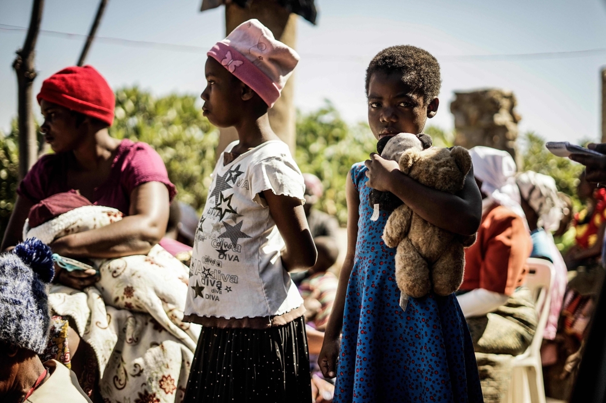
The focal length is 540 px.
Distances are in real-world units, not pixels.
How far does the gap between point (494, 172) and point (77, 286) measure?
283 cm

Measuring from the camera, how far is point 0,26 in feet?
15.9

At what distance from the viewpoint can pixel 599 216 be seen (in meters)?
5.81

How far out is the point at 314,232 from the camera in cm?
517

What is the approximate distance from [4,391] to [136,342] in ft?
2.45

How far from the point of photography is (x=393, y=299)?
185cm

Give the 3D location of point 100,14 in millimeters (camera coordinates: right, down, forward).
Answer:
(-1679, -1549, 4438)

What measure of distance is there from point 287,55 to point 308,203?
2.72 metres

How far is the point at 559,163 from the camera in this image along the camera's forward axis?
12.3m

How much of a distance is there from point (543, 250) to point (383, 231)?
349cm

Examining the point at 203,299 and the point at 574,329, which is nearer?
the point at 203,299

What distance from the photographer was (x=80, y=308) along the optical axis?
244cm

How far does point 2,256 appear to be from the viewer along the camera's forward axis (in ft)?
6.32

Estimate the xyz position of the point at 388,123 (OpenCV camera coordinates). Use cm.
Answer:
(31, -29, 195)

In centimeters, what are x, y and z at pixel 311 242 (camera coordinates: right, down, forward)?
(4, 17, 221)

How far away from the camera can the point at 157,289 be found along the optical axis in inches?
100

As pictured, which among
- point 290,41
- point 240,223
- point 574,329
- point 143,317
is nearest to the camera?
point 240,223

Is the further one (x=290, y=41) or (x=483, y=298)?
(x=290, y=41)

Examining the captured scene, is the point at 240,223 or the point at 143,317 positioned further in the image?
the point at 143,317

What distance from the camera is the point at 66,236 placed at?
8.46 feet

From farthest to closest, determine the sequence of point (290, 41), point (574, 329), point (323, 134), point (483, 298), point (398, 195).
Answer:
1. point (323, 134)
2. point (574, 329)
3. point (290, 41)
4. point (483, 298)
5. point (398, 195)

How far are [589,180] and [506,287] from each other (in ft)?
5.03

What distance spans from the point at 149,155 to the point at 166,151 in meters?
7.49
